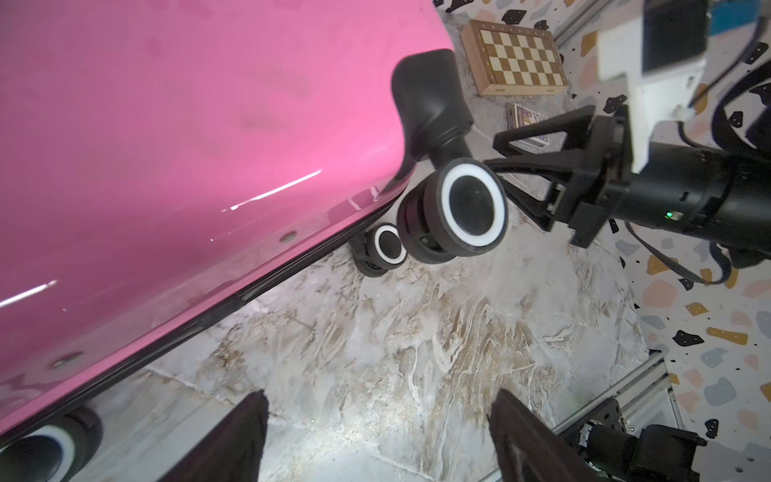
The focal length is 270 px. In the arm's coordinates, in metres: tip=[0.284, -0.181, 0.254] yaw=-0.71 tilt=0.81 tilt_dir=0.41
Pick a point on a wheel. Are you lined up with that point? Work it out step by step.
Wheel: at (464, 201)
Going straight down, the gripper lands at: (294, 344)
Error right in the picture ≈ 0.064 m
Error up in the picture ≈ 0.089 m
Picture right, in the arm's axes = (cos(yaw), sin(yaw)) = (cos(-0.71), sin(-0.71)) = (0.758, -0.652)
Picture up, in the arm's axes = (-sin(yaw), cos(yaw)) = (0.652, 0.758)
Move = error right × picture right + error up × picture up = 0.064 × (0.758, -0.652) + 0.089 × (0.652, 0.758) = (0.107, 0.026) m
New position = tip + move = (0.284, -0.181) + (0.107, 0.026) = (0.391, -0.155) m
Length of the move = √(0.107² + 0.026²) = 0.110 m
Lined up (within 0.02 m)? 0.110 ≥ 0.02, so no
